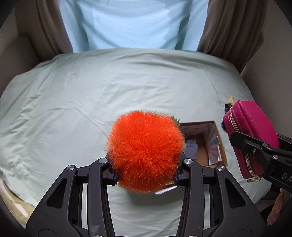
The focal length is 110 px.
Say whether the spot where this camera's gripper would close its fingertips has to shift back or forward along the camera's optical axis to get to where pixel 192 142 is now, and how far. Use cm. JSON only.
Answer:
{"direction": "forward", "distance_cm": 20.7}

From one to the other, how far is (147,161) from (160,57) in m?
0.667

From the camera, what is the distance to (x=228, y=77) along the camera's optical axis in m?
0.620

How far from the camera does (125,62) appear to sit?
0.608 metres

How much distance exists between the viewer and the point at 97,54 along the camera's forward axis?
0.666 metres

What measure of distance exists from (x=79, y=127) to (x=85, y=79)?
292 millimetres

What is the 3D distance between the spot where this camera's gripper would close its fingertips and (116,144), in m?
0.062

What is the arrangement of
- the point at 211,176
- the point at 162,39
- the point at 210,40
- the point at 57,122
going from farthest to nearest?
the point at 162,39, the point at 210,40, the point at 57,122, the point at 211,176

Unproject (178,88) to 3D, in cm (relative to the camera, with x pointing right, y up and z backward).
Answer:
(16.0, 11.7, -53.0)

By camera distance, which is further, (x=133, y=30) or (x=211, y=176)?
(x=133, y=30)

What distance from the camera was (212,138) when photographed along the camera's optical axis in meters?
0.341

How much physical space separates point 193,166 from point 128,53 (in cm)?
71.2

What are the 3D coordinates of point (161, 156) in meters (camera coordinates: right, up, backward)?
(0.010, -0.028, -0.069)

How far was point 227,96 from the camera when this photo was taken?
0.530m

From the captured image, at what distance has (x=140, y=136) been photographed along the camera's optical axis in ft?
0.237

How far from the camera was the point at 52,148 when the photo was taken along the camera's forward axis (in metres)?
0.333

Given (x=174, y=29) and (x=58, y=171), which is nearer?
(x=58, y=171)

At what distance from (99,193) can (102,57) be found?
0.774 m

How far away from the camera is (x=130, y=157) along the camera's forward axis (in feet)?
0.220

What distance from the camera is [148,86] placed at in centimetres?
52.4

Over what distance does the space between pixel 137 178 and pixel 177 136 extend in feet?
0.133

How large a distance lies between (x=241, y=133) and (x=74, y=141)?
0.479 m

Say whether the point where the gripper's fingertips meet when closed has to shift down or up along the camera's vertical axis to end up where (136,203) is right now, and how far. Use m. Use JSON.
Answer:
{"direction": "down", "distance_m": 0.254}

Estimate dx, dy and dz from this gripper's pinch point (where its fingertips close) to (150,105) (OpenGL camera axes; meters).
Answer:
(0.019, 0.064, -0.338)

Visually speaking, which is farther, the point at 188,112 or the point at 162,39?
the point at 162,39

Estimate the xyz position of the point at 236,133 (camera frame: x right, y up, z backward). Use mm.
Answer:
(104, -24, -97)

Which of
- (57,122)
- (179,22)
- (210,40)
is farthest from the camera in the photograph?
(179,22)
